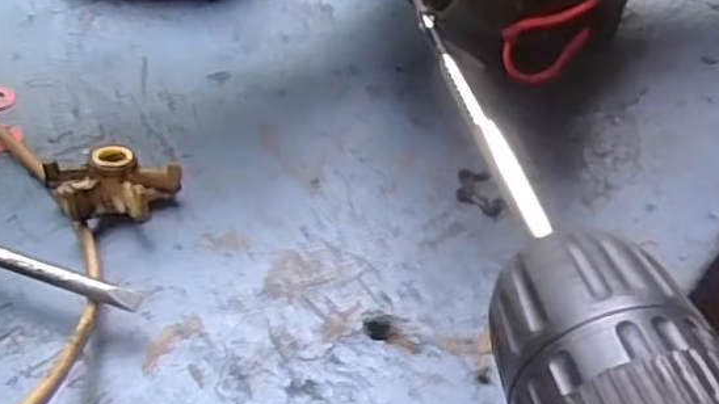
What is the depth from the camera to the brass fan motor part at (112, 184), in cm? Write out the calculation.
Opposite edges: (45, 184), (181, 181)
True size across the view: about 4.2 cm
Size in the image = sqrt((181 - 45)^2 + (184 - 181)^2) = 136 px
Focal length: about 790 px
Depth = focal length * true size / size in the image = 790 * 4.2 / 136 = 24.4 cm
